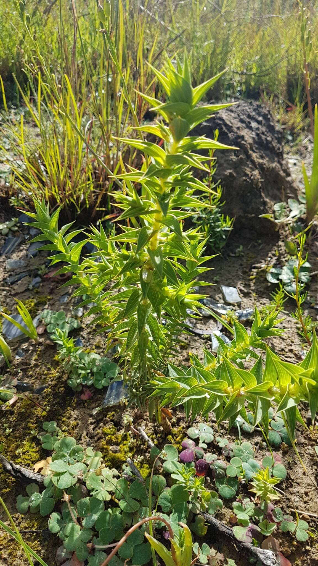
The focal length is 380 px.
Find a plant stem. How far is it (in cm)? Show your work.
Position in the image: (297, 299)
Edge pixels: (300, 249), (309, 345)
Apparent size = sqrt((309 - 300)**2 + (345 - 249)**2) = 96 px
Real size ~ 10.3 cm
Depth = focal length * real size / apparent size = 380 * 10.3 / 96 = 40.8 cm
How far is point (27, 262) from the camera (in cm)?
60.1
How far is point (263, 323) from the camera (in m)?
0.326
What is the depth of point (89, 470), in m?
0.385
